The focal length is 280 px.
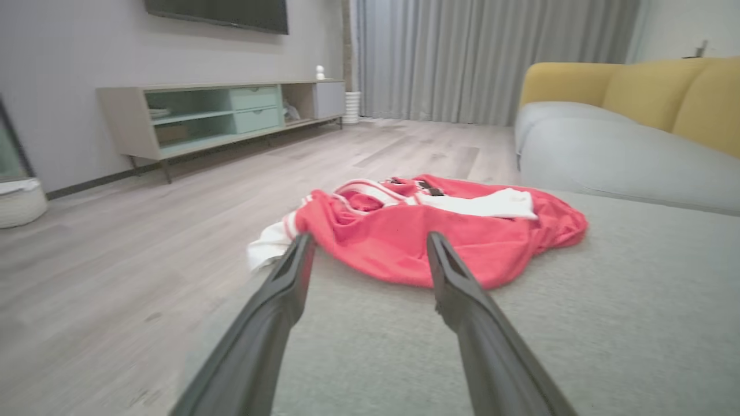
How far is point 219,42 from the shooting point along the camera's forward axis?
1.984m

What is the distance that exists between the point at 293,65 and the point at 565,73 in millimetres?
2436

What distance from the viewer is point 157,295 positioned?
0.798m

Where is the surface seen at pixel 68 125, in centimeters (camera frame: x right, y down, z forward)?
(-157.2, -51.2, 137.1)

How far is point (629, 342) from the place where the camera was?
192 mm

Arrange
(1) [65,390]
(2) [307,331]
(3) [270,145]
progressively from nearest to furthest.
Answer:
(2) [307,331] < (1) [65,390] < (3) [270,145]

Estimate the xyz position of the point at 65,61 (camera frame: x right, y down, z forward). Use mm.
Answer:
(-1521, -806, 1286)

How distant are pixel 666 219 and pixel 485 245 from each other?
0.280 m

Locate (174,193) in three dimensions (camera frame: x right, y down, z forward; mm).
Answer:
(-1043, -156, 1468)

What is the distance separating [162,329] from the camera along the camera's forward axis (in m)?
0.689

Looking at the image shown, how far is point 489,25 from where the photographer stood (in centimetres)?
308.7

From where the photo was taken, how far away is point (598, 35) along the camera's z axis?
2.772 meters

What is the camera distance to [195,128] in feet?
6.518

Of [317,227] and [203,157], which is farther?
[203,157]

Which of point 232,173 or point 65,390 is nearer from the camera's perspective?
point 65,390

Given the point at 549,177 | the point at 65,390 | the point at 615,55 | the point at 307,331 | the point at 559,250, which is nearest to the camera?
the point at 307,331

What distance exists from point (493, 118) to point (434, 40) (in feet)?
3.882

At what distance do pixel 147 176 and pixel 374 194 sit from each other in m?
1.977

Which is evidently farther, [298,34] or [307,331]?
[298,34]

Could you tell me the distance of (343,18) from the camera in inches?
117.95

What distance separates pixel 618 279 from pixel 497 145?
2.459 meters

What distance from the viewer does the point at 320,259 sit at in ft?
0.987

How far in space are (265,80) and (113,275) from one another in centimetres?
210.0
